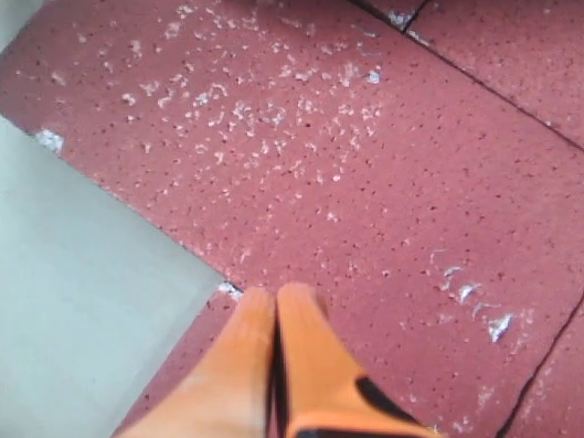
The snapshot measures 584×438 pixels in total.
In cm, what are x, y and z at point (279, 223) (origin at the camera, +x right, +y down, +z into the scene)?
(-0.5, 0.2, 20.5)

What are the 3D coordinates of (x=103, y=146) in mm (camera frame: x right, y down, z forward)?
(-73, -28, 208)

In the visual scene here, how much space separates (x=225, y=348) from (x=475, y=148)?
0.493 ft

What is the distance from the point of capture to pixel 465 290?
203 mm

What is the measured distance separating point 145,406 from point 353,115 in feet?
0.442

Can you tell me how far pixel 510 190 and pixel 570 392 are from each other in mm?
75

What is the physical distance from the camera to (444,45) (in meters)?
0.211

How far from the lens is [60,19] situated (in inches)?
8.36

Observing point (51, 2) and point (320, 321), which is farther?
point (51, 2)

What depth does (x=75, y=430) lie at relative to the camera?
0.246 meters

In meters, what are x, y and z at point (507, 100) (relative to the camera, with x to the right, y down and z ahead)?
(0.083, -0.046, 0.210)

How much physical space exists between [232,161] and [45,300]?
0.116 metres

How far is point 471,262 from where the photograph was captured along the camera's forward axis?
8.03 inches

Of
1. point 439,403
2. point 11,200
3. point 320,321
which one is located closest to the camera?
point 320,321

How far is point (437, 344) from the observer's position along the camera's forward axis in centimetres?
20.1

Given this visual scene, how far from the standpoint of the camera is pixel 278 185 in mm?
207

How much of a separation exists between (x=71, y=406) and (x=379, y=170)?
17.0 cm

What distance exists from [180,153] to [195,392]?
14.2cm

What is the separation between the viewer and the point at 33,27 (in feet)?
0.696

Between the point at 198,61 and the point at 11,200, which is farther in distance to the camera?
the point at 11,200

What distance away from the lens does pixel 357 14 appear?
21.3 centimetres

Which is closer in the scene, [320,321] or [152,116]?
[320,321]

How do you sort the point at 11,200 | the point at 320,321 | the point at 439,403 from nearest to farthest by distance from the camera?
1. the point at 320,321
2. the point at 439,403
3. the point at 11,200
